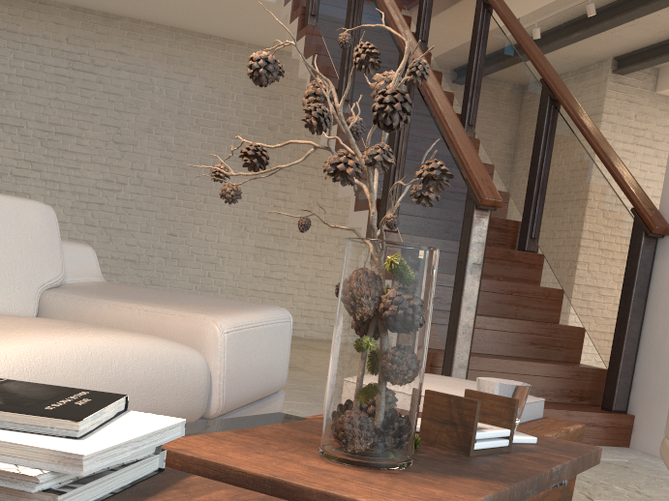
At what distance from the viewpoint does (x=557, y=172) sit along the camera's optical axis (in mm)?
4887

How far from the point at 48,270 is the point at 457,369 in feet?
6.09

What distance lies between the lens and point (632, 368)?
4040 millimetres

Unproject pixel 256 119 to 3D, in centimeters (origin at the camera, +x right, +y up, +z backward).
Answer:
(-80, 130, -903)

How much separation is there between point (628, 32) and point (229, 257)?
425 cm

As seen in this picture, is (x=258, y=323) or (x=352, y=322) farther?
(x=258, y=323)

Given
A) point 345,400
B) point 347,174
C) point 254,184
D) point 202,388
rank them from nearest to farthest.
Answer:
point 345,400 < point 347,174 < point 202,388 < point 254,184

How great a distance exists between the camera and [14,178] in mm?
8269

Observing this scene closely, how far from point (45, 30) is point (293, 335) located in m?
3.74

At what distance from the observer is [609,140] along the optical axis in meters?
8.58

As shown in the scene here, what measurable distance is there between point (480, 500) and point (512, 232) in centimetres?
437

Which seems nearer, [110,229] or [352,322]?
[352,322]

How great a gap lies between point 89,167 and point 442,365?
18.5 ft

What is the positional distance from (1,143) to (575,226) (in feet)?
18.9

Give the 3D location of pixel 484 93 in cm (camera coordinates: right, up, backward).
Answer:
(98, 100, -586)

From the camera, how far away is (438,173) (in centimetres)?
90

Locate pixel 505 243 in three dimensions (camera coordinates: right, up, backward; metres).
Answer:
(1.03, 0.04, -5.17)

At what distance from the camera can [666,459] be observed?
199 cm

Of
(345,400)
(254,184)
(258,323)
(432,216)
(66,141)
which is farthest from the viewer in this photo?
(254,184)

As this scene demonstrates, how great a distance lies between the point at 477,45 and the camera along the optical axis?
6.01 metres

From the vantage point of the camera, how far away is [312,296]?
923cm

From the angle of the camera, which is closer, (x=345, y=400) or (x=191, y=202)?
(x=345, y=400)

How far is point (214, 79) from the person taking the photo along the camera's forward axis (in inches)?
350
